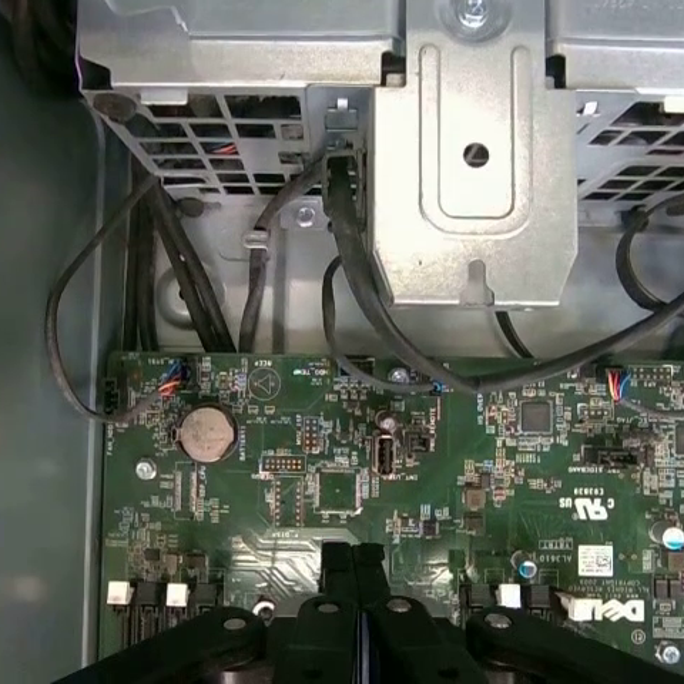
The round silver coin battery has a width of 21 mm.
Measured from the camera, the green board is 211 mm away.
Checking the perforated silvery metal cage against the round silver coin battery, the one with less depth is the perforated silvery metal cage.
